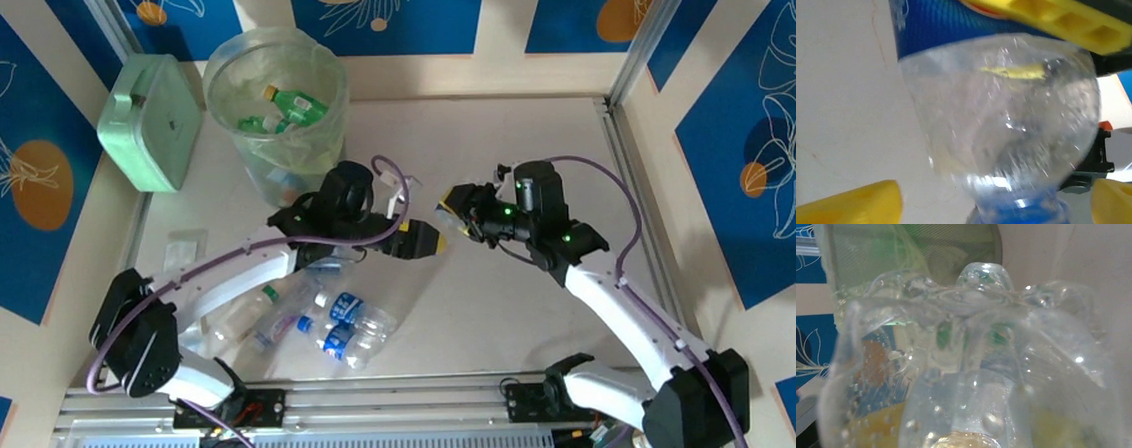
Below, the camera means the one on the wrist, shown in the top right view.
The gripper is lined up with the bottle at pixel (998, 108) once it moves 0.0 centimetres to the right and 3.9 centimetres up.
